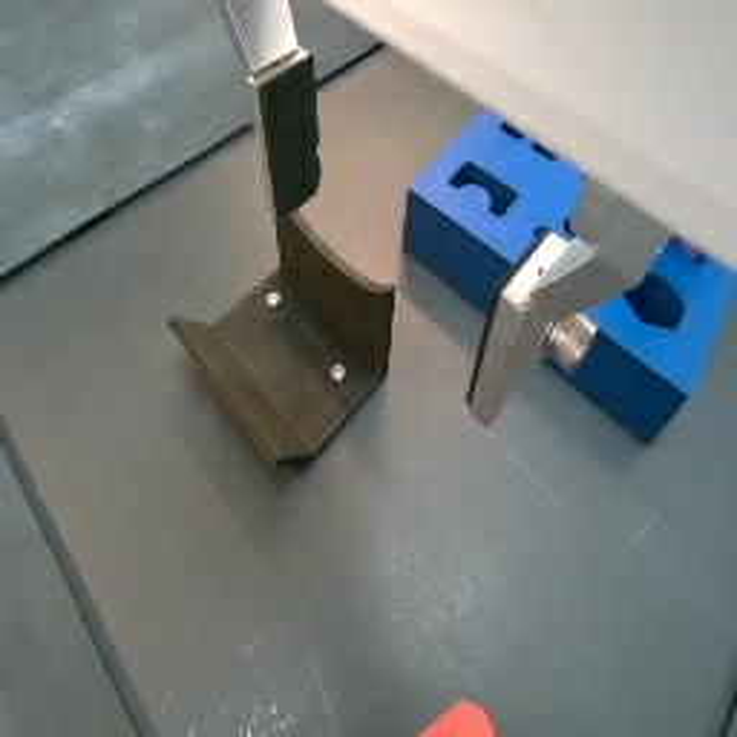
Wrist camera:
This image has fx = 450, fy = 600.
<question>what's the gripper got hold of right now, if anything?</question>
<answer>Nothing, there's only empty space between its open fingers.</answer>
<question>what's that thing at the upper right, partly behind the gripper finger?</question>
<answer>It's a blue block with shaped cutouts in its top, including a hexagonal one.</answer>
<question>How far away from the viewer does the dark fixture at (289, 361) sit, in mm?</question>
<answer>Approximately 340 millimetres</answer>
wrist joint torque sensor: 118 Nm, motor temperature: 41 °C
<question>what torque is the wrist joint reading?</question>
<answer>The wrist joint torque reads 118 Nm.</answer>
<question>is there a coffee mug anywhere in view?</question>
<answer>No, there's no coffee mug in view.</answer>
<question>Looking at this photo, what's the depth of pixel (165, 568), in mm?</question>
<answer>Approximately 278 millimetres</answer>
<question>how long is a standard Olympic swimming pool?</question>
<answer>An Olympic swimming pool is 50 metres long.</answer>
<question>what depth is pixel (677, 289) at
Give it in mm.</question>
<answer>Approximately 321 millimetres</answer>
